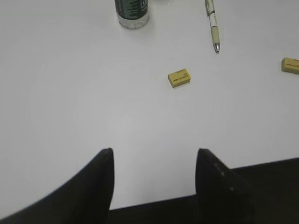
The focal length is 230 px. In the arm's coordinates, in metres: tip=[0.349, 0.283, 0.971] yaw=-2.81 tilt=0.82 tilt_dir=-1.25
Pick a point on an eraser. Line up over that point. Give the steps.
Eraser: at (180, 78)
Where the gripper would land: (149, 198)
Offset right in the image ≈ 0.048 m
Offset up in the image ≈ 0.178 m
Image right, in the arm's axes = (cos(yaw), sin(yaw)) = (cos(-2.81), sin(-2.81)) = (-0.946, -0.326)
Image up, in the arm's axes = (-sin(yaw), cos(yaw)) = (0.326, -0.946)
Move = offset right × image right + offset up × image up = 0.048 × (-0.946, -0.326) + 0.178 × (0.326, -0.946) = (0.013, -0.184) m
Target = tip + move = (0.349, 0.283) + (0.013, -0.184) = (0.362, 0.099) m
Length of the move = √(0.013² + (-0.184)²) = 0.184 m
Lined up before moving (within 0.02 m)? 0.184 ≥ 0.02, so no
